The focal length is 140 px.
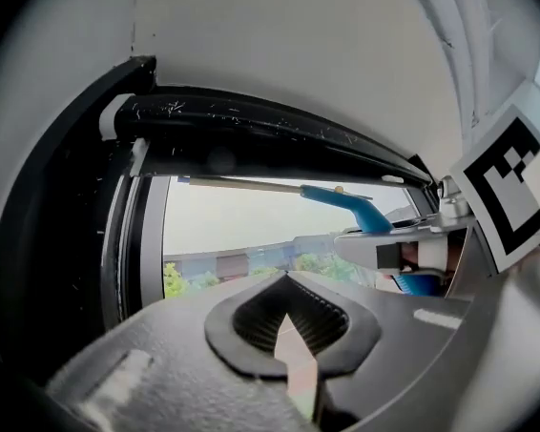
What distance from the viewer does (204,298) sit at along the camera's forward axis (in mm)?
74

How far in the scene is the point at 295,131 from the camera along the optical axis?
12.1 centimetres

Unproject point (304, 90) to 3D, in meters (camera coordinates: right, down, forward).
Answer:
(0.055, -0.213, 0.186)

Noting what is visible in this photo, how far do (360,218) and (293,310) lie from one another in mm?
105

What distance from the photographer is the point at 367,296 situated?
6.4 cm

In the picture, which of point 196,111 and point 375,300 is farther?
point 196,111

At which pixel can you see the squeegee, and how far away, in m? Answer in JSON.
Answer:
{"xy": [358, 208], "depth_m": 0.133}

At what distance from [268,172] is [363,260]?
0.378ft

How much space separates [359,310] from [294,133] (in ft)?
0.468

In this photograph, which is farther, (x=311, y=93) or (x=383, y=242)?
(x=311, y=93)

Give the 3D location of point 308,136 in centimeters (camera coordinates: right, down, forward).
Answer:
(3.8, -7.9, 12.8)

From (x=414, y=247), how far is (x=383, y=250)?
0.90 inches

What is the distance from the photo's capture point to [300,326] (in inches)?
3.59

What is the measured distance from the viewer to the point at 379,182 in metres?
0.205

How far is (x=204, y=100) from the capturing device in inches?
4.06

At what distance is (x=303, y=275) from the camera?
0.100 metres

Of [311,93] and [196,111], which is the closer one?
[196,111]

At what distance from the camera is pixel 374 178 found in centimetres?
19.5
